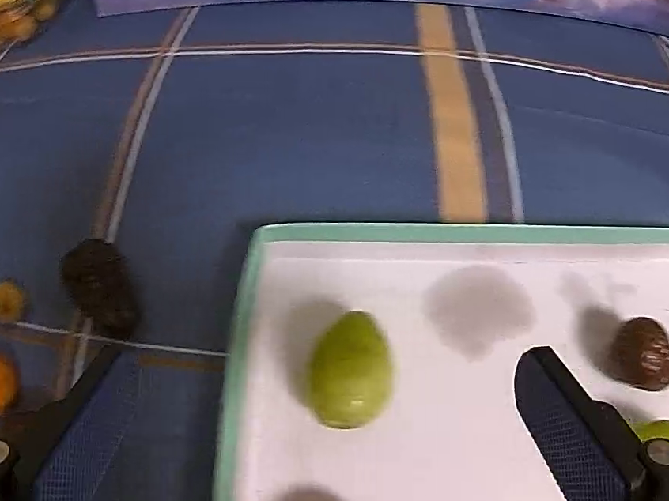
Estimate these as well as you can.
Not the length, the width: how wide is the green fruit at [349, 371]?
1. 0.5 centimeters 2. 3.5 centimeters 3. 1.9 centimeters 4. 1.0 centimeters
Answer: 2
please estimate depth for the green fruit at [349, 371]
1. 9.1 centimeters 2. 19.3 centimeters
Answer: 2
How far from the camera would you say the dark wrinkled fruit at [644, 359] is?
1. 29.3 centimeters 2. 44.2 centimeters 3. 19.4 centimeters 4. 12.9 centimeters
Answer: 3
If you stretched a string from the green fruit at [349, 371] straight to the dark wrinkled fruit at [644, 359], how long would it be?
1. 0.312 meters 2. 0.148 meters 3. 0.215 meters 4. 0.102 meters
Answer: 2
